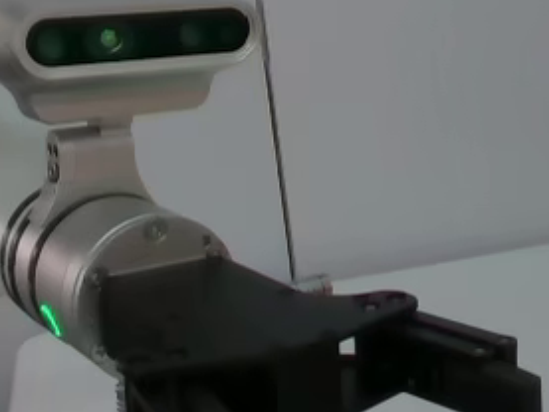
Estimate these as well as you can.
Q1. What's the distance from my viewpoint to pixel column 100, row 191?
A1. 390 millimeters

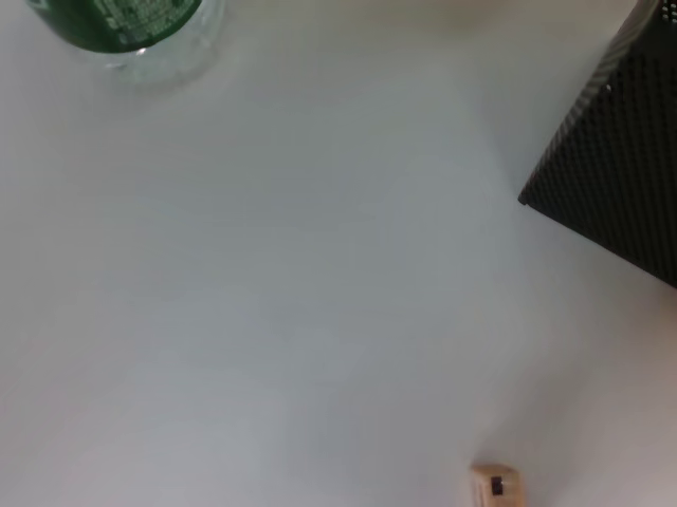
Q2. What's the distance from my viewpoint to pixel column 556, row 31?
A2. 229 millimeters

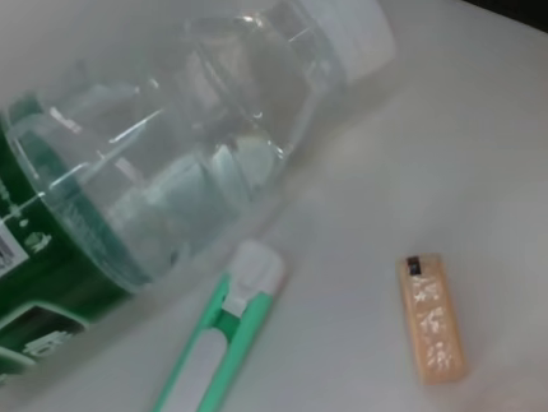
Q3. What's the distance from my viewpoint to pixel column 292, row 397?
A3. 218 millimeters

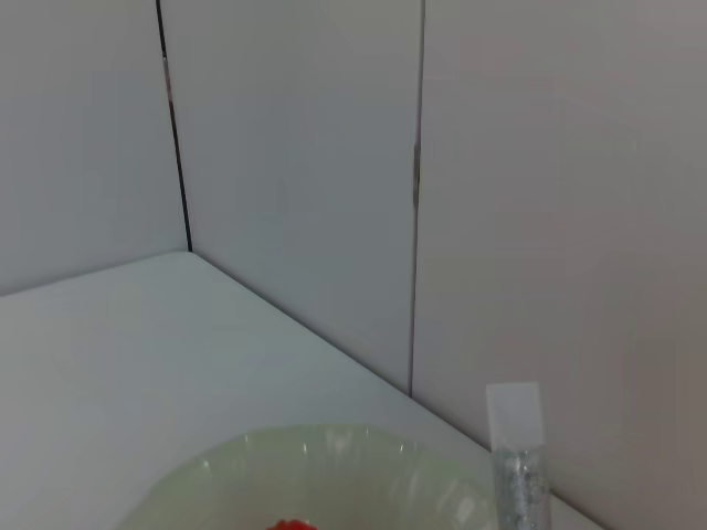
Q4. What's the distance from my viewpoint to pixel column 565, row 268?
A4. 394 millimeters

